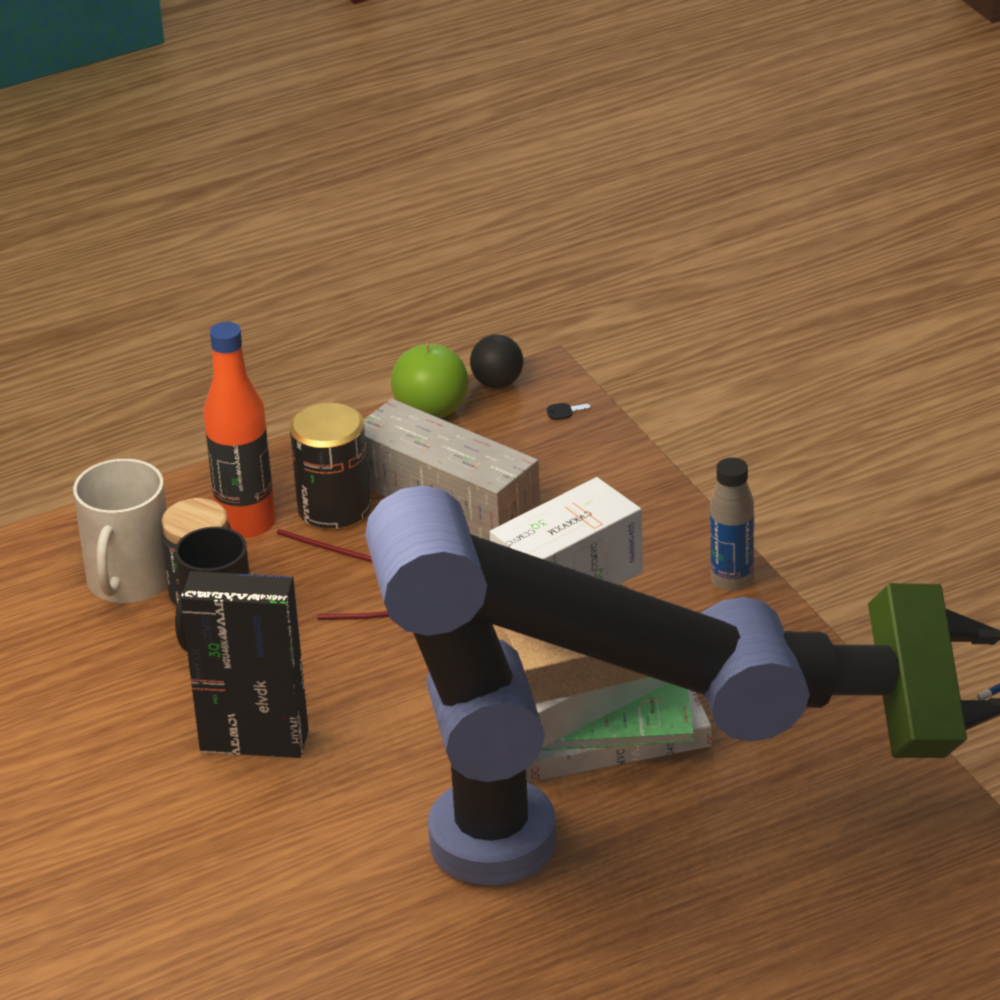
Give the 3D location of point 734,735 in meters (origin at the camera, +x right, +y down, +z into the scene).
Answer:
(0.202, 0.203, 2.975)

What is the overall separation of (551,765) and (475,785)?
158 millimetres

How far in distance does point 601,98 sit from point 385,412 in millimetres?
2056

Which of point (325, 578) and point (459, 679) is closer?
point (459, 679)

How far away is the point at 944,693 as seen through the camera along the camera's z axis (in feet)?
9.901

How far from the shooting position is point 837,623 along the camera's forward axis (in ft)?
14.381

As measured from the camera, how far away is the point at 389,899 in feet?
9.920

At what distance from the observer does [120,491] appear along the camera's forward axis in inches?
133.81

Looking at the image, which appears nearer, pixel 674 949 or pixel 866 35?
pixel 674 949

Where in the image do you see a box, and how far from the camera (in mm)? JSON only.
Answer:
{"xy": [449, 465], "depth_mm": 3421}

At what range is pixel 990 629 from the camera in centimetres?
307.6

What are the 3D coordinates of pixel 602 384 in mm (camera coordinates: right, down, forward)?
(144, -162, 4829)

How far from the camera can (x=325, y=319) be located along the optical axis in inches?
196.46

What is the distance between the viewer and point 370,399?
482.4 cm

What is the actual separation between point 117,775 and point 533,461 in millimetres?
544

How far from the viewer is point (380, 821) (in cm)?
310.6

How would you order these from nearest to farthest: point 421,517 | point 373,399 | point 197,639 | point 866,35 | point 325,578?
point 421,517
point 197,639
point 325,578
point 373,399
point 866,35

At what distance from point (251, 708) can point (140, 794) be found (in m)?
0.128
